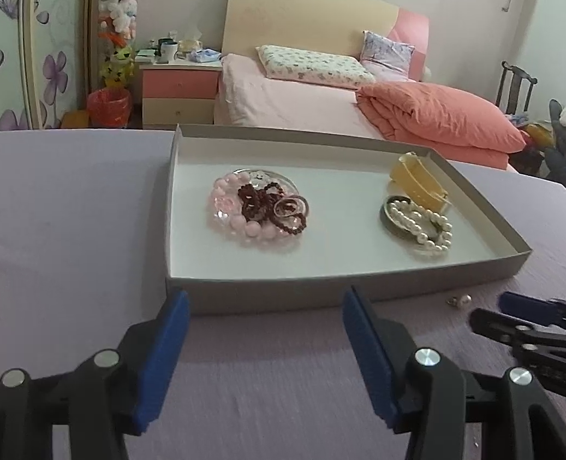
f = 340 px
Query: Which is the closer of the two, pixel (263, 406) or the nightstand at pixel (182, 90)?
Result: pixel (263, 406)
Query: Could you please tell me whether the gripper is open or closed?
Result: It looks open.
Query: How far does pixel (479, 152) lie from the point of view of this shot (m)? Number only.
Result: 1.25
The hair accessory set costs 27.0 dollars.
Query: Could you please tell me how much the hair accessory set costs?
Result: 27.0 dollars
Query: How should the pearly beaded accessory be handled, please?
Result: Grip it gently, without pulling the beads.
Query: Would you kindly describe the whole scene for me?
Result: A shallow, white-bottomed tray with a grey rim sits on a greyish table, holding beaded and pearly accessories and a yellowish clip-like item. Dark gripper fingers reach in from the edges of the view. Behind the table is a bedroom with a bed, pillows, a folded coral duvet and a small bedside cabinet.
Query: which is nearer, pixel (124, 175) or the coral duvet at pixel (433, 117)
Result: pixel (124, 175)
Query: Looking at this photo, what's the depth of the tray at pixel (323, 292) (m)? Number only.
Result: 0.20
